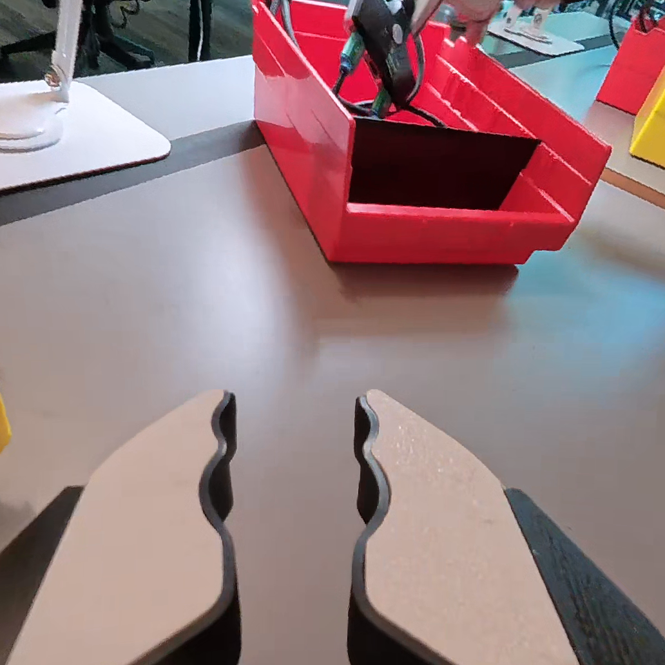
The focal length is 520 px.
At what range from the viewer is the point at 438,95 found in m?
0.62

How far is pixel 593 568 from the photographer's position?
0.248 ft

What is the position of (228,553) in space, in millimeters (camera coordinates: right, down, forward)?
(-16, 34, 73)

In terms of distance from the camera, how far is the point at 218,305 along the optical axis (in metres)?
0.35

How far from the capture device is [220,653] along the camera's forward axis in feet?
0.21

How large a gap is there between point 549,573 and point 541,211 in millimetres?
442

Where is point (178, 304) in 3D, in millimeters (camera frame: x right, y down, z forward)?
(-101, -14, 341)

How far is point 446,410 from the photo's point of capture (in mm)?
325

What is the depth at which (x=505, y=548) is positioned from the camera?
78 mm

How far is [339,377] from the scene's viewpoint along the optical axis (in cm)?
32.5

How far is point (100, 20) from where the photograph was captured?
7.242 ft

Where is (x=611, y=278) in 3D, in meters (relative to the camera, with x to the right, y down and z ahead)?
(0.255, -0.040, 0.515)

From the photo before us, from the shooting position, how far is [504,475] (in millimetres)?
295

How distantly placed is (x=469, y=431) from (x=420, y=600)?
259mm
